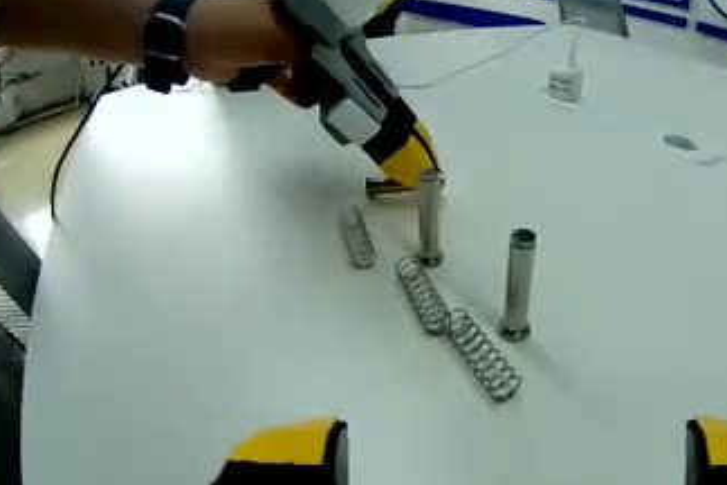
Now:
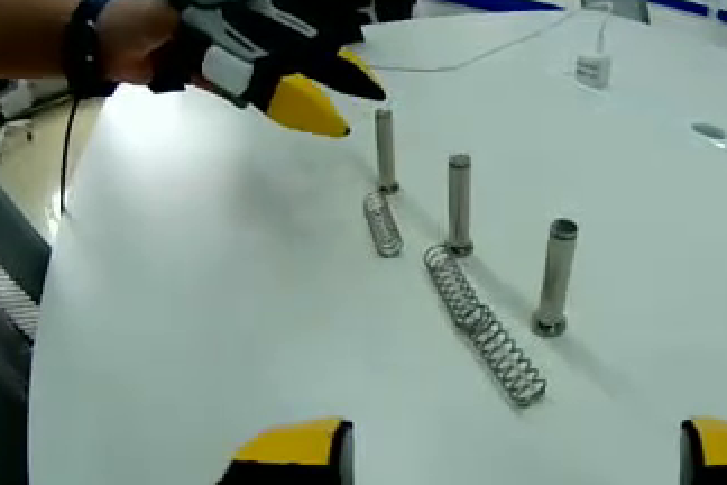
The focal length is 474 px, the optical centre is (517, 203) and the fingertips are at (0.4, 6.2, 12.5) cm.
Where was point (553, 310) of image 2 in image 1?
[517, 317]
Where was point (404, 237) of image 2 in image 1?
[377, 249]
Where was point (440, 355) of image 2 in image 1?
[413, 360]
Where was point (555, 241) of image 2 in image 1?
[515, 250]
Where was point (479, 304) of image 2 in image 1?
[447, 311]
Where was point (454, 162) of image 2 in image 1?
[425, 177]
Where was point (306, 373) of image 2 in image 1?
[287, 380]
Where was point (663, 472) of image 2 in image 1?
[654, 473]
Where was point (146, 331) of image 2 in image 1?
[135, 339]
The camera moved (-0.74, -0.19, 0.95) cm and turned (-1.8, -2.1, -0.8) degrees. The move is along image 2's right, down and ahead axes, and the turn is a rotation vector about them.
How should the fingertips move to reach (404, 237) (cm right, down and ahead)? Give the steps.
Match in image 1: (377, 249)
Lens distortion: small
Without the rotation = (377, 249) rotated by (1.8, 2.1, 0.8) degrees = (396, 232)
Shift in x = 396 - 404 = -8 px, too small to triangulate
Estimated depth ≈ 27.4 cm
Right of the camera ≈ -6.7 cm
Down from the camera ≈ 2.0 cm
Offset = (right, down, depth) - fingertips = (-6.7, 2.0, 27.4) - (0.4, 6.2, 12.5) = (-7.1, -4.2, 14.9) cm
Is that point where the fingertips would close? no
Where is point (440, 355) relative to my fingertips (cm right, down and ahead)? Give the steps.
Match in image 1: (413, 360)
Lens distortion: too large to triangulate
Estimated depth ≈ 19.9 cm
Right of the camera ≈ -3.4 cm
Down from the camera ≈ 6.7 cm
Offset = (right, down, depth) - fingertips = (-3.4, 6.7, 19.9) - (0.4, 6.2, 12.5) = (-3.8, 0.5, 7.4) cm
Is that point where the fingertips would close? no
